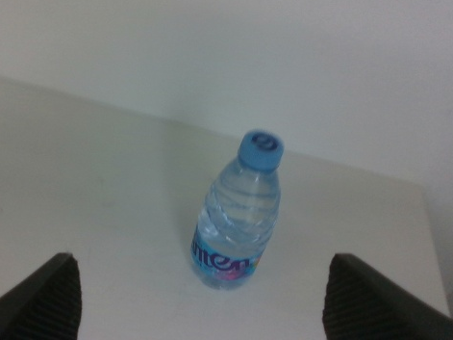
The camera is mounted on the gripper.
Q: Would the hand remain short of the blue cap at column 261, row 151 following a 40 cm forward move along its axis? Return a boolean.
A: False
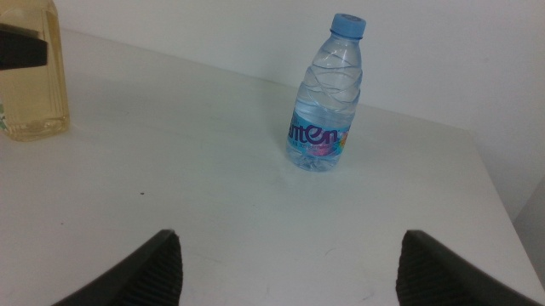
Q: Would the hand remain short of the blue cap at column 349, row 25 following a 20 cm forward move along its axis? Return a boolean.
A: True
